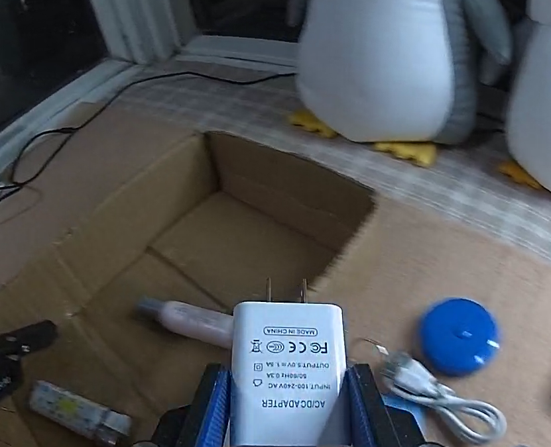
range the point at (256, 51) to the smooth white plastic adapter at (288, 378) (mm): 528
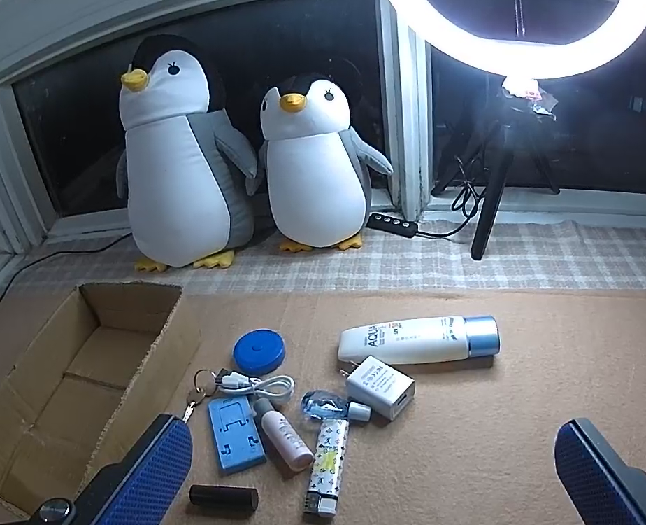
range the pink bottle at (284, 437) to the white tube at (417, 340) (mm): 142
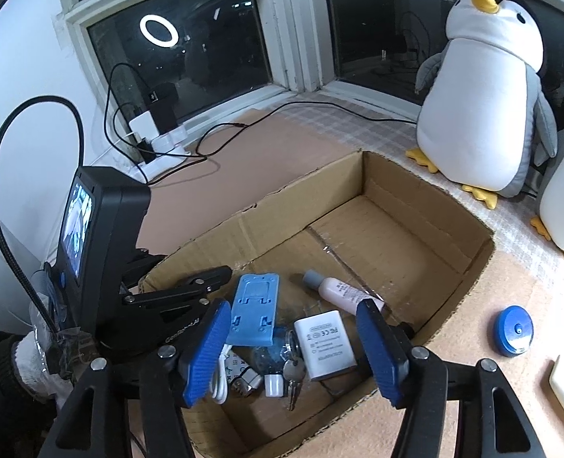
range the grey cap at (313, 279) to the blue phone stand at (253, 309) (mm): 57
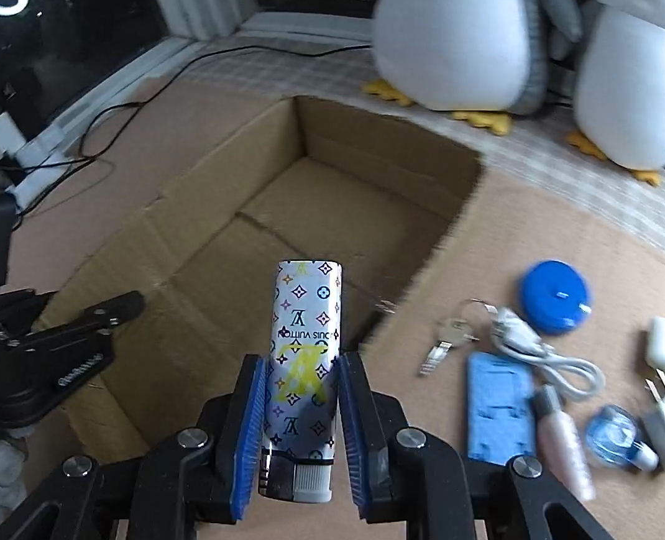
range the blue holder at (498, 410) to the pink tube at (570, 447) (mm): 48
